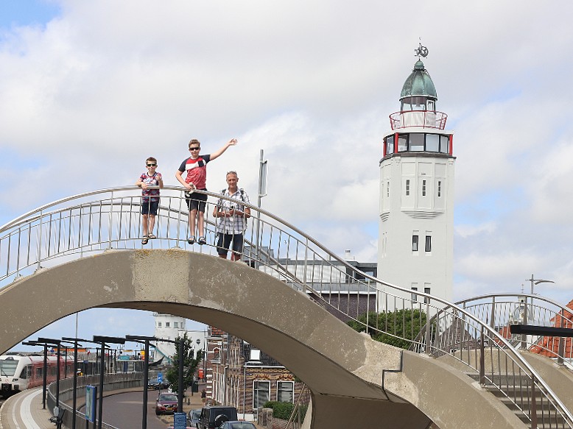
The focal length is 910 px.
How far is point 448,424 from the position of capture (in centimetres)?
1414

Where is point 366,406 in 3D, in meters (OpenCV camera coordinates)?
(1.60, 3.84, 18.30)

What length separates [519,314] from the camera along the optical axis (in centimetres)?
1656

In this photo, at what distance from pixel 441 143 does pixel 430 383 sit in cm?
6539

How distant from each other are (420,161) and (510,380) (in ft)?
212

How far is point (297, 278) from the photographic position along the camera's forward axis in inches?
622

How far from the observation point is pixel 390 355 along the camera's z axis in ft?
49.8

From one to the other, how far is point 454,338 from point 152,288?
16.8 ft

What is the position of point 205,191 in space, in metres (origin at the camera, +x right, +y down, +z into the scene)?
(-1.34, -0.38, 15.12)

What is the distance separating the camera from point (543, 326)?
1469 cm

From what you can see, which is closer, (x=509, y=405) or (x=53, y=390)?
(x=509, y=405)

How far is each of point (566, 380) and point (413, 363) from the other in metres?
2.55

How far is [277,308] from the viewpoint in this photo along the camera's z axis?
15.0m

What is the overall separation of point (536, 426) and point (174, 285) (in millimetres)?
5887

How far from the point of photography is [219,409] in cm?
4028

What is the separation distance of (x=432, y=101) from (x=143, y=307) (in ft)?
217

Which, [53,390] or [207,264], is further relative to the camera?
[53,390]

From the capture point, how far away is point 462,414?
13.9 metres

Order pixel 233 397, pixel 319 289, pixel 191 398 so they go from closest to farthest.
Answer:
1. pixel 319 289
2. pixel 233 397
3. pixel 191 398

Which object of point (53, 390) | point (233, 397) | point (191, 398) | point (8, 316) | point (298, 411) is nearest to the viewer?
point (8, 316)

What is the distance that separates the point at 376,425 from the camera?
18953 millimetres

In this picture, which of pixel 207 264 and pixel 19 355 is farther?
pixel 19 355

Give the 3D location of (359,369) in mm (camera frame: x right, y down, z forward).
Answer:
(1211, 2582, 15273)
